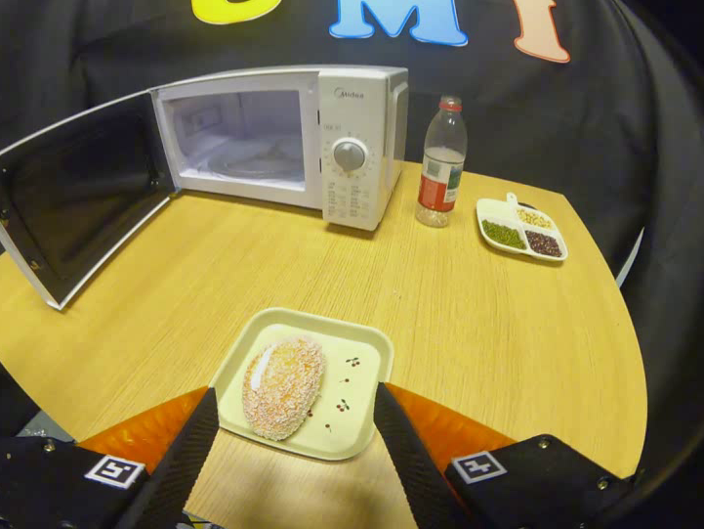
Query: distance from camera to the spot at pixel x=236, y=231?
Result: 0.430 meters
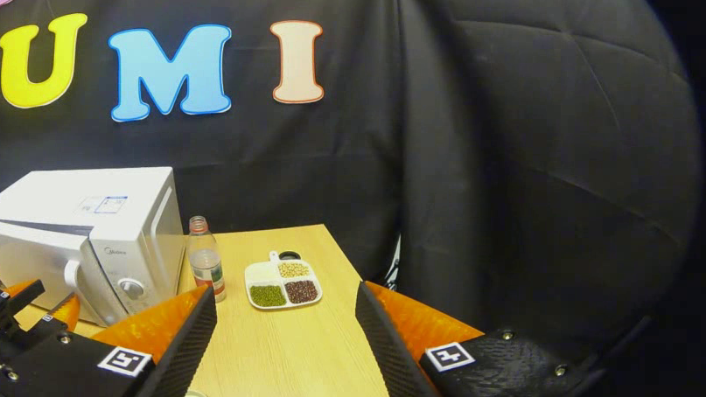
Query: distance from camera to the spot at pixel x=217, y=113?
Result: 0.636 meters
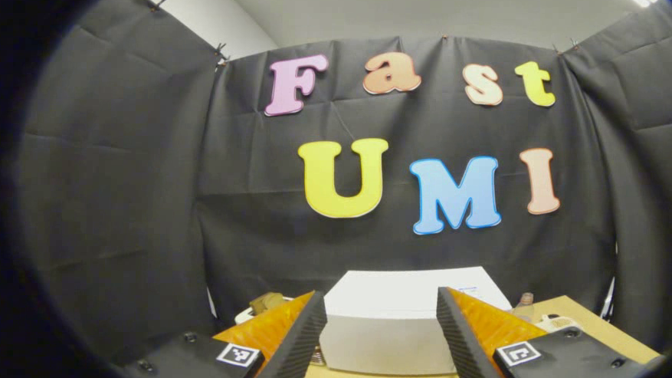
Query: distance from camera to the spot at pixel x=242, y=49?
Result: 2.087 meters
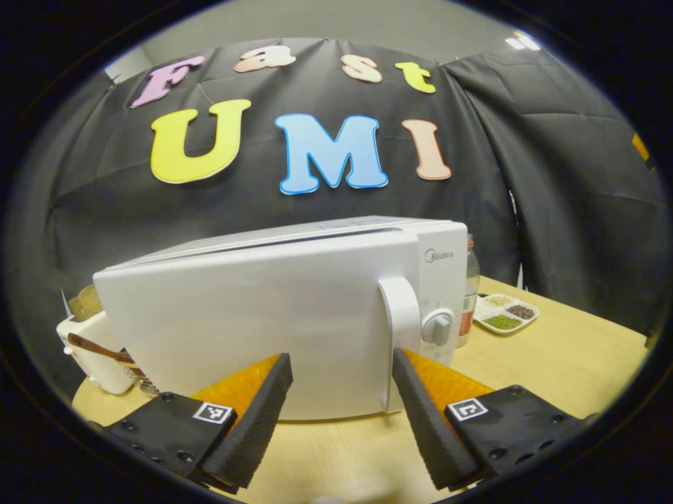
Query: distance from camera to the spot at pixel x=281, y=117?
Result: 0.574 meters
